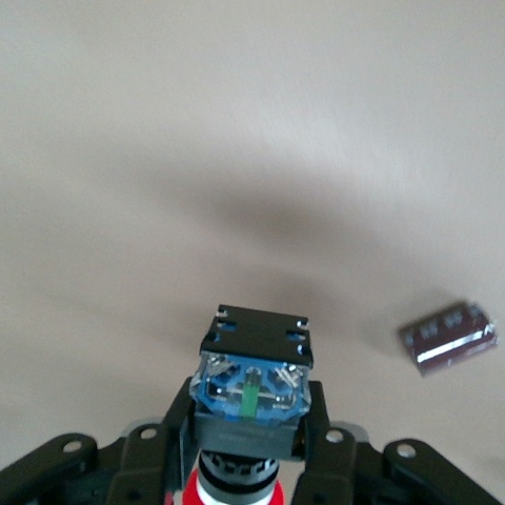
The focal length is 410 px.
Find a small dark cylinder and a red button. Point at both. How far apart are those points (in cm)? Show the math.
Small dark cylinder: at (449, 337), depth ~ 24.9 cm
Red button: at (238, 488), depth ~ 13.8 cm
Gap across the image ~ 12.1 cm
Depth gap = 24.9 - 13.8 = 11.1 cm
Distance = sqrt(gap across the image**2 + depth gap**2) = sqrt(12.1**2 + 11.1**2) = 16.4 cm
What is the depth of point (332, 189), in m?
0.255
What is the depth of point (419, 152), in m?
0.248
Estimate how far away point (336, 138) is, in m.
0.249
